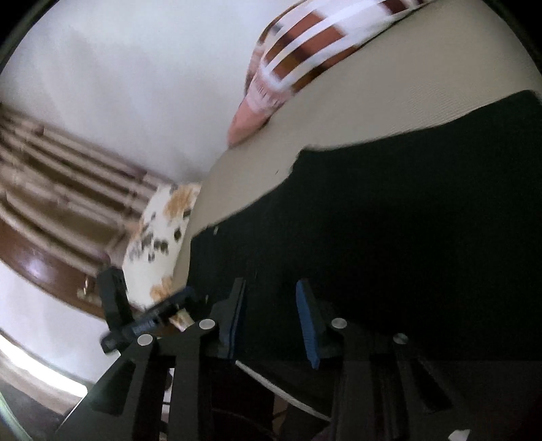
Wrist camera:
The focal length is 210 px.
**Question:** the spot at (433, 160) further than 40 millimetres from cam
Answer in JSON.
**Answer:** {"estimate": true}

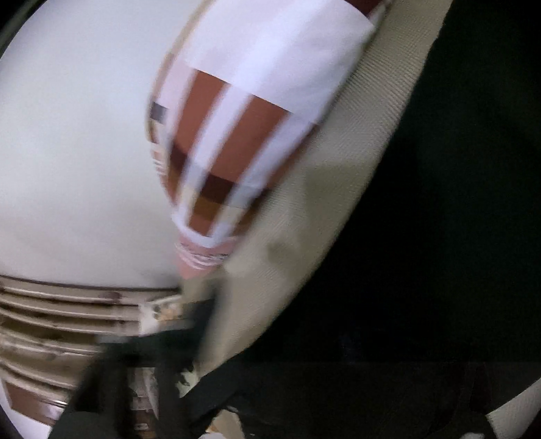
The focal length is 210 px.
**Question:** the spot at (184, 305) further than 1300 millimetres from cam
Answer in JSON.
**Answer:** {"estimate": false}

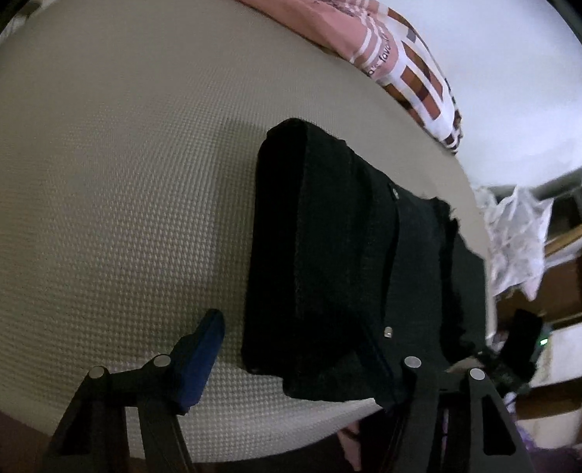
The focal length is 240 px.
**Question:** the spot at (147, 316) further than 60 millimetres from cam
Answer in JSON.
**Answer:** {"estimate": true}

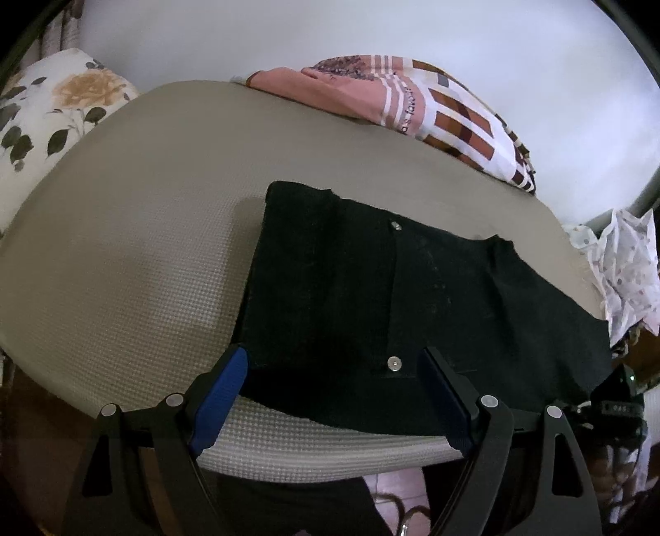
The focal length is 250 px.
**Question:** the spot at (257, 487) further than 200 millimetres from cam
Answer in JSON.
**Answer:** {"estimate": false}

